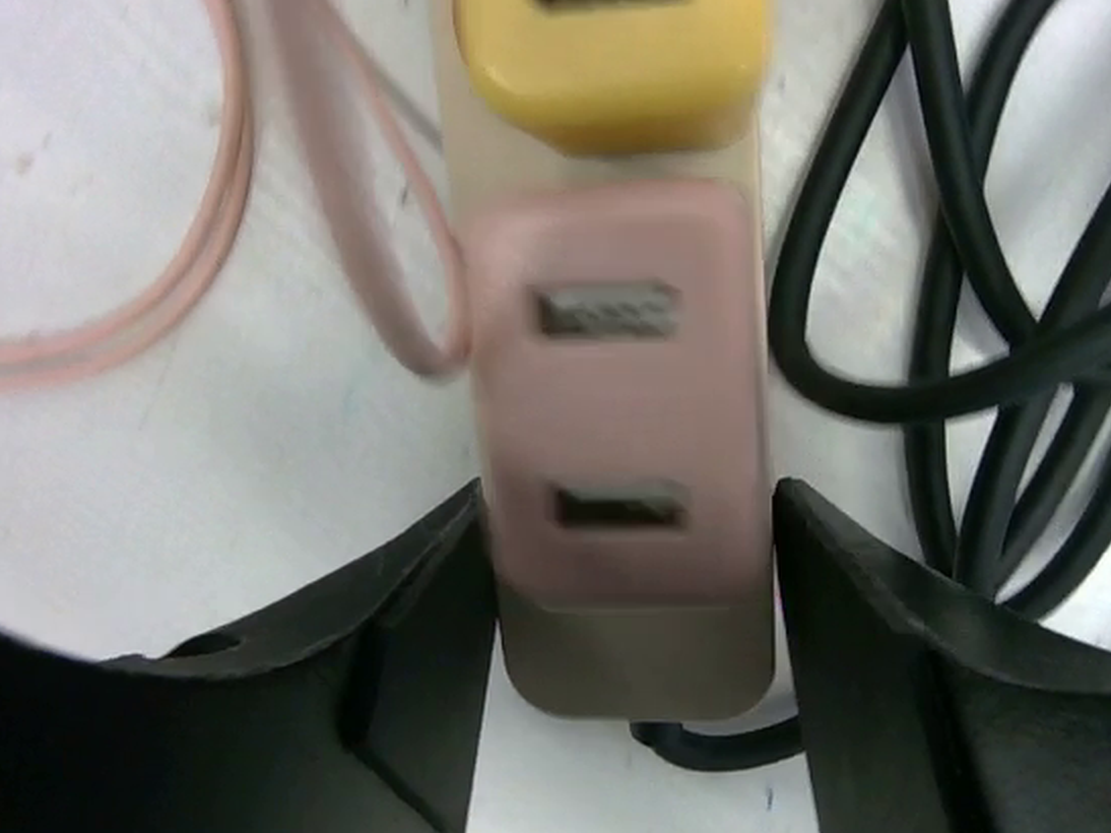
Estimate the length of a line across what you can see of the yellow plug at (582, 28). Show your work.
Actual span ≈ 3.3 cm
Edges: (458, 28), (766, 28)
Span in pixels = 766 - 458 = 308 px
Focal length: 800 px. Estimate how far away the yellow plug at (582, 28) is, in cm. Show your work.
Depth = focal length · actual span / span in pixels = 800 · 3.3 / 308 = 8.6 cm
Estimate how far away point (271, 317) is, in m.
0.151
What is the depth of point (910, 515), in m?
0.160
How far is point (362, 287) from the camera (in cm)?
14.9
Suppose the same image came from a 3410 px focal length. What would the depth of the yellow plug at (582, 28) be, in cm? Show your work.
Depth = focal length · actual span / span in pixels = 3410 · 3.3 / 308 = 36.5 cm
